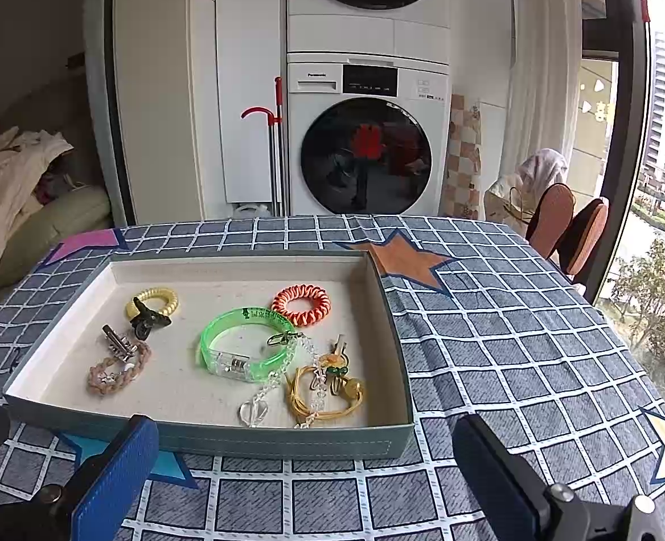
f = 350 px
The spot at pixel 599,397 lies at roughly 23 centimeters from the camera.
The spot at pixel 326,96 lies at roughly 116 centimeters from the camera.
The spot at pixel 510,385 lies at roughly 24 centimeters from the camera.
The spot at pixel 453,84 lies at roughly 122 centimeters from the camera.
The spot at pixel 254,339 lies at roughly 28 centimeters from the camera.
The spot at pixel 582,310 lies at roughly 34 centimeters from the camera.
